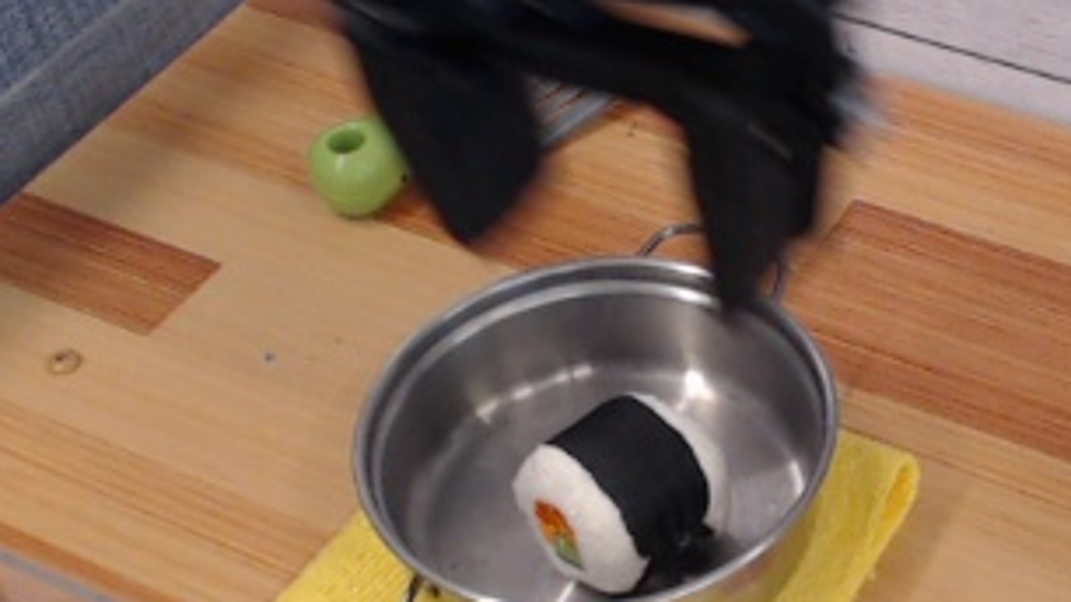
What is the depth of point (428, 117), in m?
0.356
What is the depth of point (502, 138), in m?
0.378
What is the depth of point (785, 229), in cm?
35.8
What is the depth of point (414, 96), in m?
0.351
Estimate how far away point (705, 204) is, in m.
0.333
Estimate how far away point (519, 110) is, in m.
0.380
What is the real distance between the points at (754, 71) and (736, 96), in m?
0.005
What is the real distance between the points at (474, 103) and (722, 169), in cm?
6.3
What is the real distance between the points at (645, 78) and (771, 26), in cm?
2.6
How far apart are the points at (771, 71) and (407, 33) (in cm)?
6.6
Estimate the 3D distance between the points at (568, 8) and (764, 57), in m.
0.040
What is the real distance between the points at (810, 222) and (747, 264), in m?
0.025
